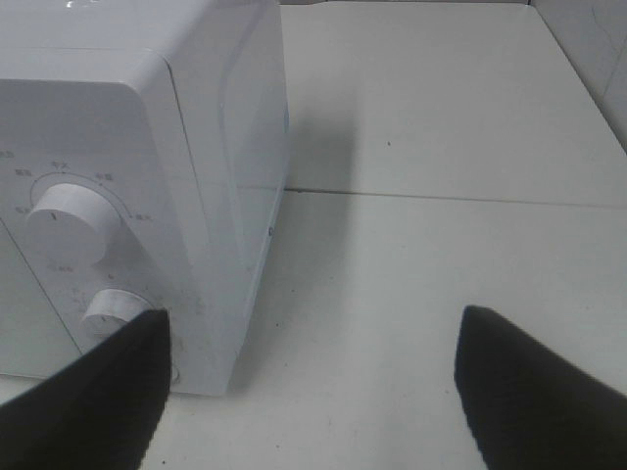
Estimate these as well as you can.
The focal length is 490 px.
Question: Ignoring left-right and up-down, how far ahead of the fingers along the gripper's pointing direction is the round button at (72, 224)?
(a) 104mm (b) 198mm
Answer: a

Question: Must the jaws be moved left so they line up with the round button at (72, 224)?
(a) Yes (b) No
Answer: a

